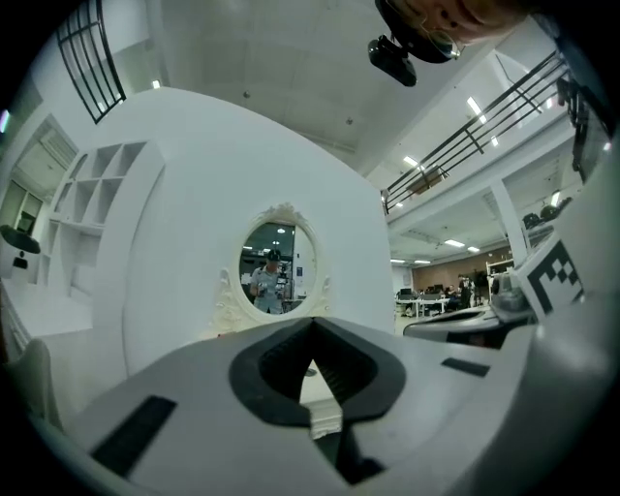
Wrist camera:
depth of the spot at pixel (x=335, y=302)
0.862 m
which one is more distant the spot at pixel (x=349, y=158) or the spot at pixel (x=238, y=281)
the spot at pixel (x=349, y=158)
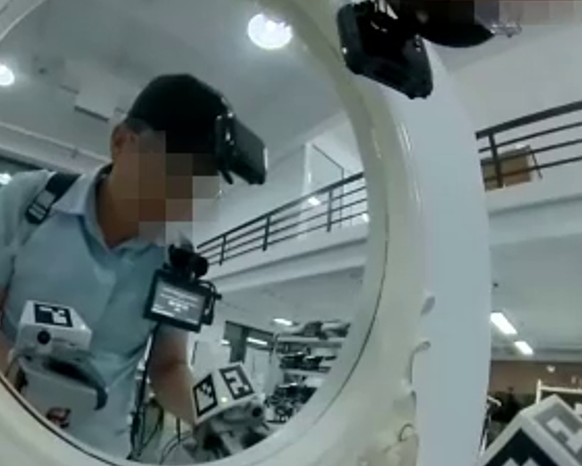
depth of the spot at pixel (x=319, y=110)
4.645 m
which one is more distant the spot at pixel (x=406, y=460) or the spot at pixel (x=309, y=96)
the spot at pixel (x=309, y=96)
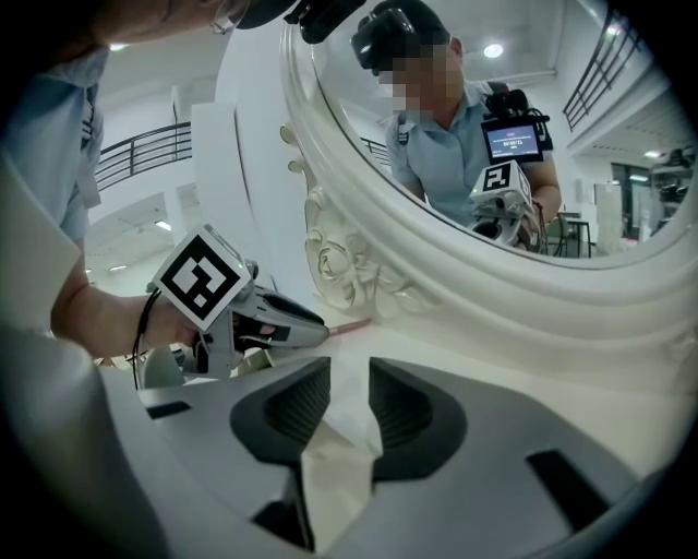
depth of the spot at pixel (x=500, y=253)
0.096 m
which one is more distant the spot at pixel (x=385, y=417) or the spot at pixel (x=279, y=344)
the spot at pixel (x=279, y=344)
